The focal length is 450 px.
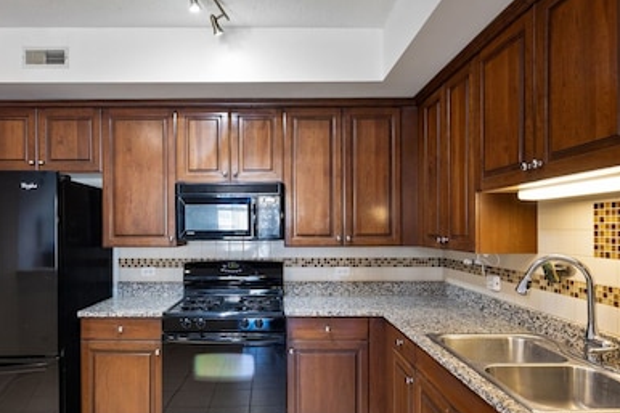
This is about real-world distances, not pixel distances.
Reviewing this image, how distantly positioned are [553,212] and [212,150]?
206 centimetres

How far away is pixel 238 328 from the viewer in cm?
268

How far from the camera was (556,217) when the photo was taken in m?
2.25

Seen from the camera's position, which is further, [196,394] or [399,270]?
[399,270]

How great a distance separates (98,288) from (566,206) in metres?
2.80

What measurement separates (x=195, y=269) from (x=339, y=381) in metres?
1.30

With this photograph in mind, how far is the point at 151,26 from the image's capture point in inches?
108

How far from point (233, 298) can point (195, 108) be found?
53.1 inches

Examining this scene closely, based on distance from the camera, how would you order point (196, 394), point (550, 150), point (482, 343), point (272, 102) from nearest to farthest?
point (550, 150)
point (482, 343)
point (196, 394)
point (272, 102)

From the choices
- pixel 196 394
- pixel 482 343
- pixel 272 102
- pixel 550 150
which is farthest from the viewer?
pixel 272 102

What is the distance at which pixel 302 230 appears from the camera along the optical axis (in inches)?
125

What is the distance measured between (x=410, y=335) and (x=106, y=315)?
180 cm

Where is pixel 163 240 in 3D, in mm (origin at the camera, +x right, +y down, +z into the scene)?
(-1021, 238, 3060)

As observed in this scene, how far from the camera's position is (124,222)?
304cm

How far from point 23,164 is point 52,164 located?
199 mm

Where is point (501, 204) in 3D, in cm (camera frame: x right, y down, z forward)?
(95, 0, 237)

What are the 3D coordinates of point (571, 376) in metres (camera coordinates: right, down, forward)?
(0.98, 0.65, 1.75)

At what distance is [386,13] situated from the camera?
2.69 meters

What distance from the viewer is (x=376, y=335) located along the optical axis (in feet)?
9.21

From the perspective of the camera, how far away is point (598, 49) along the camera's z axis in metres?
1.48

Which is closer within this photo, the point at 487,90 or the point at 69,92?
the point at 487,90

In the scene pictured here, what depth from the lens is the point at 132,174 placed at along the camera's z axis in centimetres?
306
